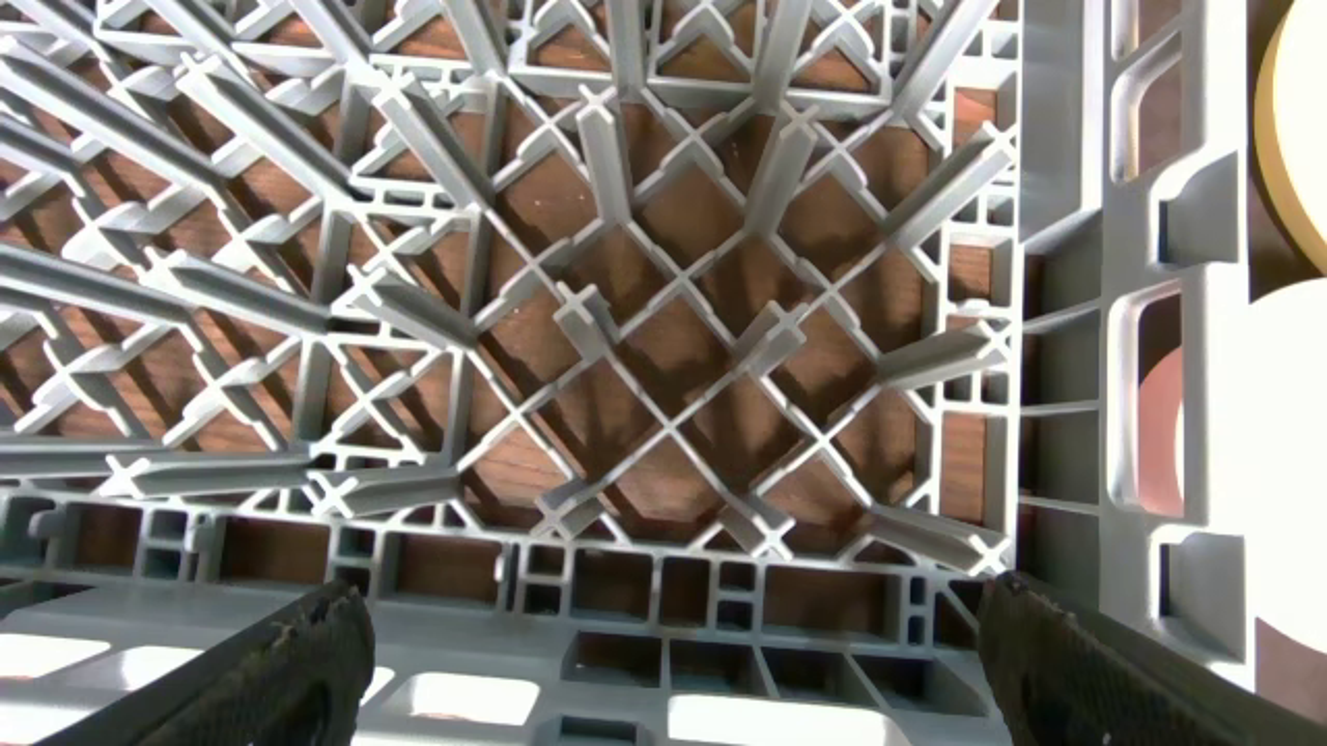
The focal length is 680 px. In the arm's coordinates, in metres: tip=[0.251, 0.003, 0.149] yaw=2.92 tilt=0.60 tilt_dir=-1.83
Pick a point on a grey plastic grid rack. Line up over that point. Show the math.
Grey plastic grid rack: pixel (1033, 189)
Spot straight below the gripper: (654, 523)
Offset right in the image ≈ 0.137 m
Offset up in the image ≈ 0.122 m
Image right, in the arm's axes = (cos(yaw), sin(yaw)) = (cos(2.92), sin(2.92)) = (-0.976, 0.220)
Image up, in the arm's axes = (-sin(yaw), cos(yaw)) = (-0.220, -0.976)
Move = offset right × image right + offset up × image up = 0.137 × (-0.976, 0.220) + 0.122 × (-0.220, -0.976) = (-0.161, -0.089) m
Goal = tip + move = (0.251, 0.003) + (-0.161, -0.089) = (0.090, -0.086) m
Length of the move = √((-0.161)² + (-0.089)²) = 0.184 m
Lined up before moving (within 0.02 m)? 0.184 ≥ 0.02, so no
